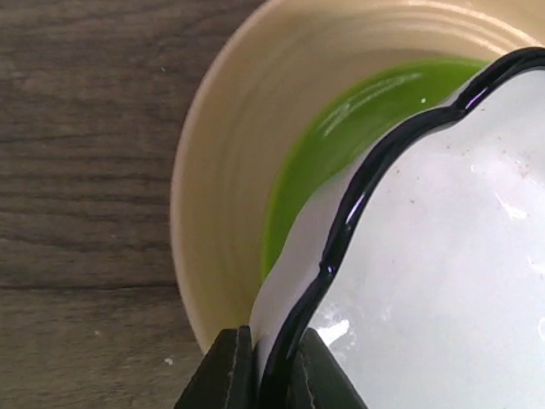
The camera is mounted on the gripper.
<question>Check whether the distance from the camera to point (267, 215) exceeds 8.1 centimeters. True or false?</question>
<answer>true</answer>
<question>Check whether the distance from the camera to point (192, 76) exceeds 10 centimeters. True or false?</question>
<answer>true</answer>
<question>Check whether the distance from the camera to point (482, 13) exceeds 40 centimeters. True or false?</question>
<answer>false</answer>
